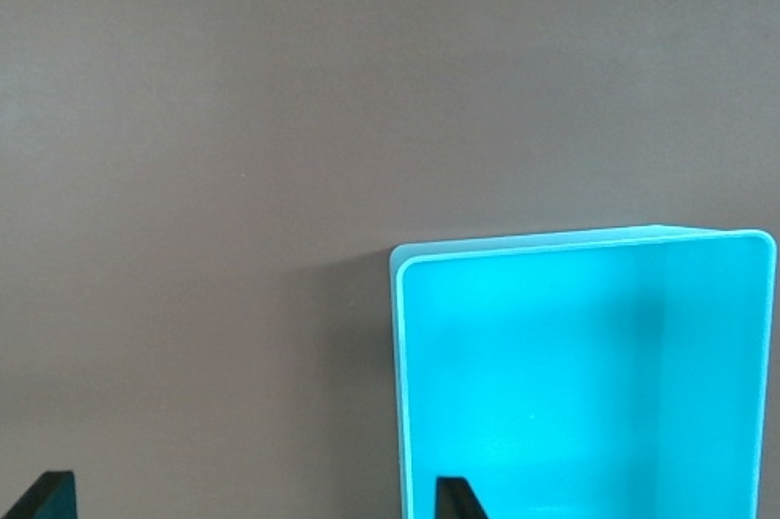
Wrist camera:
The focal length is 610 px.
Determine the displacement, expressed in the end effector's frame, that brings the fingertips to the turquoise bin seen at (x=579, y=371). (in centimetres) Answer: right: 24.6; down: 6.7; forward: 33.6
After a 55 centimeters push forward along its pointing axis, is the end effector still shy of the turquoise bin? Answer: no
